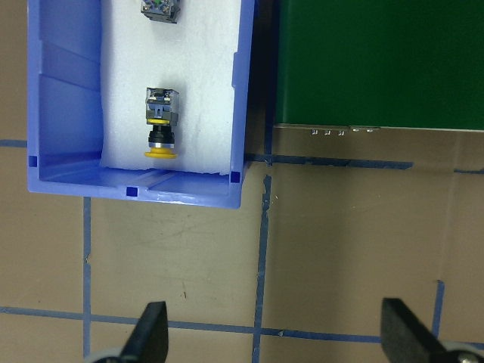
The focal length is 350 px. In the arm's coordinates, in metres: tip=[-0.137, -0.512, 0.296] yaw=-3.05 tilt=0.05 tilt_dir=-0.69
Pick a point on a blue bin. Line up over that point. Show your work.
Blue bin: pixel (64, 138)
Going straight down, the gripper lands at: (263, 207)
Error right in the image ≈ -0.205 m
Error up in the image ≈ 0.092 m
Image right, in the arm's axes = (cos(yaw), sin(yaw)) = (cos(-3.05), sin(-3.05)) = (-0.996, -0.091)
Image up, in the arm's axes = (-sin(yaw), cos(yaw)) = (0.091, -0.996)
Move = error right · image right + error up · image up = -0.205 · (-0.996, -0.091) + 0.092 · (0.091, -0.996) = (0.213, -0.073) m
Target = tip + move = (-0.137, -0.512) + (0.213, -0.073) = (0.076, -0.585) m
Length of the move = √(0.213² + (-0.073)²) = 0.225 m
Already lined up (within 0.02 m)? 0.225 ≥ 0.02, so no
